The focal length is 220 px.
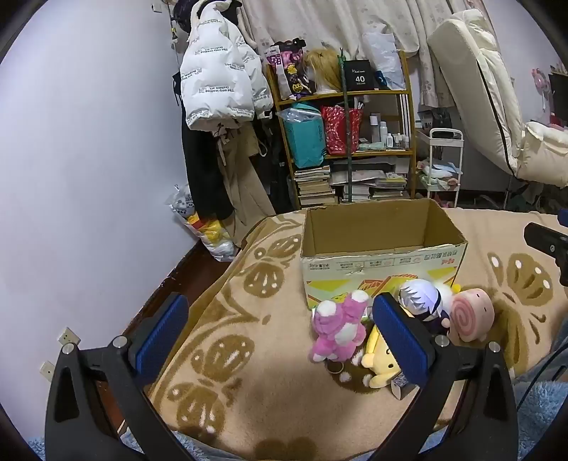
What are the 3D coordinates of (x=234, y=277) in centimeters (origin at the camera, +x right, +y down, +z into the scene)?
(-10.1, 10.0, 46.0)

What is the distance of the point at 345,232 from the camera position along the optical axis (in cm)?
40.3

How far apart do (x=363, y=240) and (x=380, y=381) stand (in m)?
0.267

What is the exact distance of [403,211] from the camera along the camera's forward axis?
0.361m

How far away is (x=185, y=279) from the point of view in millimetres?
1183

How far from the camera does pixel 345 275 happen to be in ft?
0.908

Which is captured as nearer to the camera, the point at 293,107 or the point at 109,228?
the point at 109,228

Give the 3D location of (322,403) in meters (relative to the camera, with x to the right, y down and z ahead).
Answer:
(0.052, 0.216, 0.209)

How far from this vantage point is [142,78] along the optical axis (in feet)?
2.576

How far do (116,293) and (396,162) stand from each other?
158.0 cm

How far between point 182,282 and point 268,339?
40.06 inches

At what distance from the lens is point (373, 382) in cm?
20.5

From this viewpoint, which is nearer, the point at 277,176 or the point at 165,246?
the point at 165,246

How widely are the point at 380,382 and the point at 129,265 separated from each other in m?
1.070

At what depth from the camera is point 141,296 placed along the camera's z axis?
908 millimetres

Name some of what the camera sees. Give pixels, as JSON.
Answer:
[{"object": "pale lilac wall", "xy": [88, 159]}]

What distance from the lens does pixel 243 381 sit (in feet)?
0.841

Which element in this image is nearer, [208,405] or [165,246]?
[208,405]
